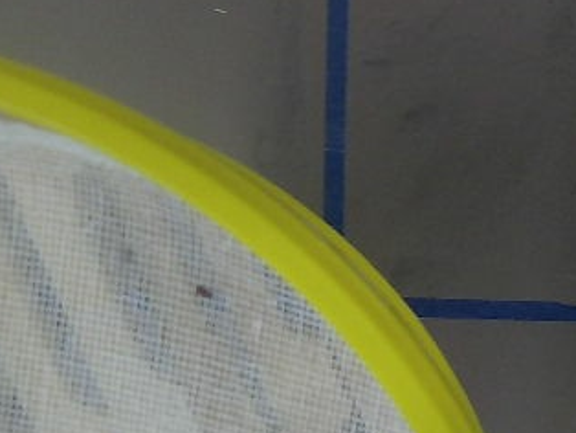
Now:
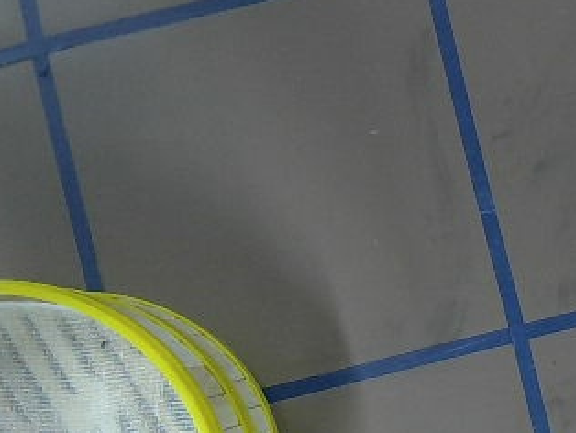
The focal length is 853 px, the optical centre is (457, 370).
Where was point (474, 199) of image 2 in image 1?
[322, 129]
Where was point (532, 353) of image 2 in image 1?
hidden
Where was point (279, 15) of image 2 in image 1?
out of view
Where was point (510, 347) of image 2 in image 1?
hidden
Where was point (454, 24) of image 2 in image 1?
out of view
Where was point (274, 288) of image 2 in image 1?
hidden
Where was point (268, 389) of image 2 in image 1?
hidden
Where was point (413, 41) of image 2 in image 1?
out of view
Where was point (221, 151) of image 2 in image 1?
out of view
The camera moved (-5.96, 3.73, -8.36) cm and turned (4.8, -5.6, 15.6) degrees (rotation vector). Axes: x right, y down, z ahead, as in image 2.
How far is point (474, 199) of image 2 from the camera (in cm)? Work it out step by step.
Match in image 1: (322, 129)
Lens distortion: small
Corrected for the turn = (322, 129) rotated by (-4.8, 5.6, -15.6) degrees = (359, 239)
Parallax in x = 359 - 474 = -115 px
Pixels from centre = 359 - 457 = -98 px
Depth = (focal length * move right - pixels from centre * move ahead) / parallax = (853 * (-5.96) - (-98) * (-8.36)) / (-115) = (-5083.88 - 819.28) / (-115) = -5903.16 / (-115) = 51.3 cm
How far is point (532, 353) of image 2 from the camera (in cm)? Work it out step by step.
Match in image 1: hidden, so can't triangulate
Depth by eye ≈ 51.6 cm
